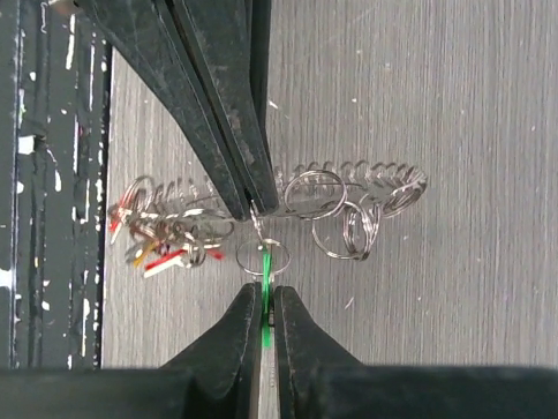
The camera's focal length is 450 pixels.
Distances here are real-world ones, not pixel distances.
How far does the spot at (208, 45) sit from the spot at (396, 352)? Roughly 274 mm
How much larger is the depth of the spot at (396, 352) than that of the spot at (208, 45)? Roughly 210 mm
Tell me if the spot at (96, 244) is beyond 550 mm from the camera. No
what's the real distance the spot at (522, 196) to the spot at (325, 238) Roughly 147 mm
Say the depth of the spot at (512, 216). Roughly 328 mm
the depth at the spot at (522, 196)? Roughly 329 mm
